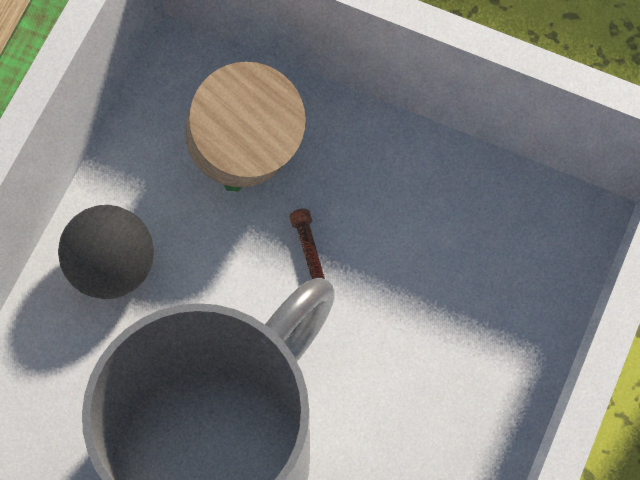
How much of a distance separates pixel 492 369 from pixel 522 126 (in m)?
0.105

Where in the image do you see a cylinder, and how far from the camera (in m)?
(244, 124), 0.599 m

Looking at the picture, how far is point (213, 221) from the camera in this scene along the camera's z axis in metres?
0.637

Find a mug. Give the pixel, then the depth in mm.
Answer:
(206,393), 606 mm

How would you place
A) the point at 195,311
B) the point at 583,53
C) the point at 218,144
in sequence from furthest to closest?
the point at 583,53 → the point at 218,144 → the point at 195,311

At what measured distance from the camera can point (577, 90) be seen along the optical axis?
0.580m

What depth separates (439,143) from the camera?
651mm

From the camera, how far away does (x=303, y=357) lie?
61.6cm

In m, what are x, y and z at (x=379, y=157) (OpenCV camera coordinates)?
(0.027, -0.037, 0.649)

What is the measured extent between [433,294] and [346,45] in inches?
4.48

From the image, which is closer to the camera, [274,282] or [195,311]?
[195,311]

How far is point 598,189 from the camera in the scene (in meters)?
0.643

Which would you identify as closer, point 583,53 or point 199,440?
point 199,440

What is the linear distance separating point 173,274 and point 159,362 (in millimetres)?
56

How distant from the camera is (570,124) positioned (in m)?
0.604

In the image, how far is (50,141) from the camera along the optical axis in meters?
0.599

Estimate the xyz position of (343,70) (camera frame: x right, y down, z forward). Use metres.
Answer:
(0.010, -0.076, 0.649)

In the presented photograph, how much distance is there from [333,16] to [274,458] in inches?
7.30

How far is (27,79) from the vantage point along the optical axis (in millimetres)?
582
